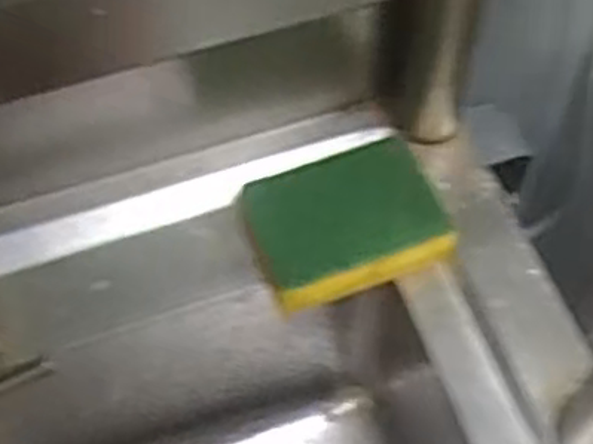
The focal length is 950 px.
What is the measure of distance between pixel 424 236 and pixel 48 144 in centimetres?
21.8

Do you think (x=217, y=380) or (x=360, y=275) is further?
(x=217, y=380)

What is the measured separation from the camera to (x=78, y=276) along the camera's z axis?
0.517 meters

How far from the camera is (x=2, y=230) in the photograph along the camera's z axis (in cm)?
53.4

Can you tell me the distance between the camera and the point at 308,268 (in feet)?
1.660

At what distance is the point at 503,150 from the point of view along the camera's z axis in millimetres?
671

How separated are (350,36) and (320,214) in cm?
12.8

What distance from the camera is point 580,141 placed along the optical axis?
692 millimetres

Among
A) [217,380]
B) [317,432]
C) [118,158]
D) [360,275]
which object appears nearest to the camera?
[360,275]

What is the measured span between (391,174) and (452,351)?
0.102m

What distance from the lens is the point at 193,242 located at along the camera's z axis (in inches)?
21.25

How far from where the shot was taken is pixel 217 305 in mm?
538

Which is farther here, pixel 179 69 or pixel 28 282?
pixel 179 69

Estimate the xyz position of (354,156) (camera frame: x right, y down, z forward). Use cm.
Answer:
(3.2, -3.6, 51.5)

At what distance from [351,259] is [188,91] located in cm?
14.8

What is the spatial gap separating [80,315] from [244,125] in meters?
0.151

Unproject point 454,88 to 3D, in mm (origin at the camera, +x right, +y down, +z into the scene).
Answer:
(86, -73, 512)

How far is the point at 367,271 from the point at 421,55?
11.9cm

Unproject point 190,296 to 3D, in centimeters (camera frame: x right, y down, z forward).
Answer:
(-5.9, 4.2, 53.3)

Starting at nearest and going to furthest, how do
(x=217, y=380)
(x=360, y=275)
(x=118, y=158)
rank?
(x=360, y=275)
(x=118, y=158)
(x=217, y=380)

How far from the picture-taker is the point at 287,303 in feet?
1.615

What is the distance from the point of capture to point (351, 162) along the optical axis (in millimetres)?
514
